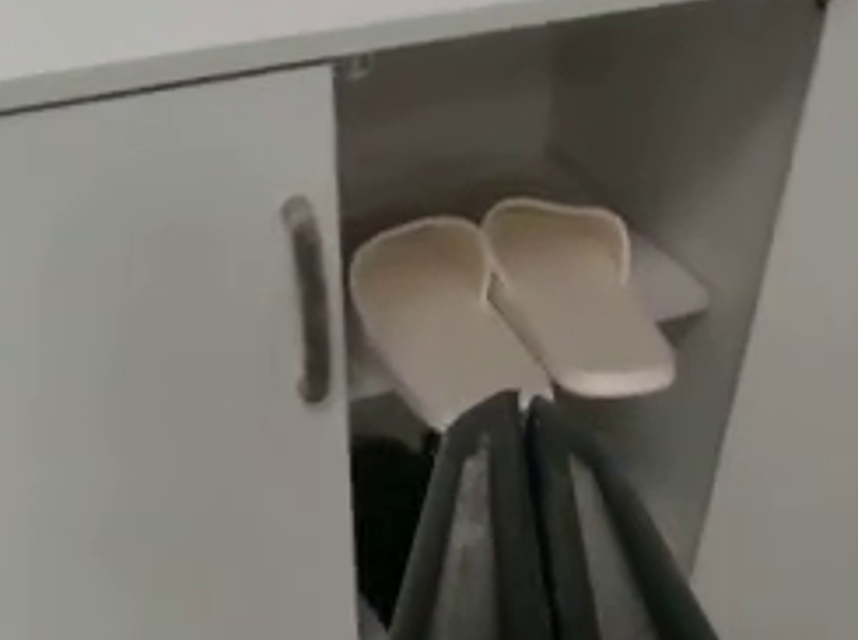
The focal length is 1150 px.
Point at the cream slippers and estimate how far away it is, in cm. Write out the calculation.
Position in the image: (534, 302)
Edge pixels: (364, 333), (630, 288)
Span in the image = sqrt((630 - 364)^2 + (333 - 288)^2) = 270 px
True span ≈ 16.3 cm
Depth = focal length * true span / span in the image = 1150 * 16.3 / 270 = 69.4 cm
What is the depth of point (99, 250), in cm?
44.2
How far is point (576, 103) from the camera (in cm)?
81.7
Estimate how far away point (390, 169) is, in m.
0.828
